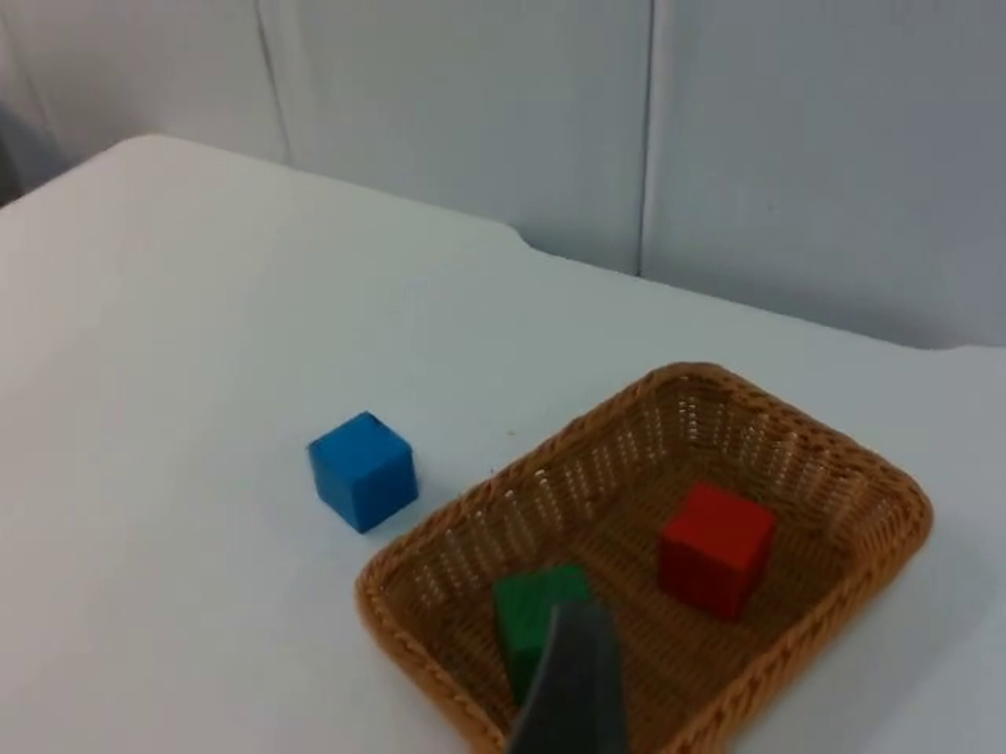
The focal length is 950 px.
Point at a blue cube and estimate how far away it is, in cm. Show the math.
Position in the image: (362, 462)
Edge pixels: (339, 428), (390, 514)
Size in pixels = sqrt((390 - 339)**2 + (514 - 428)**2) = 100 px
Actual size ~ 6.6 cm
Distance = focal length * actual size / size in pixels = 950 * 6.6 / 100 = 62.7 cm
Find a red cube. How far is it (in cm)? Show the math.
Position in the image: (717, 541)
Edge pixels: (689, 604), (737, 495)
Size in pixels = sqrt((737 - 689)**2 + (604 - 495)**2) = 119 px
Actual size ~ 6.9 cm
Distance = focal length * actual size / size in pixels = 950 * 6.9 / 119 = 55.1 cm
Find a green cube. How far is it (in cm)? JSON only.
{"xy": [525, 597], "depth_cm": 50.8}
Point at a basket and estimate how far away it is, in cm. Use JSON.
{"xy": [588, 498], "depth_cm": 61.2}
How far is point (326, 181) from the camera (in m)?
1.003
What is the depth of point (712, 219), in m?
0.807
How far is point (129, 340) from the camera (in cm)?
80.2
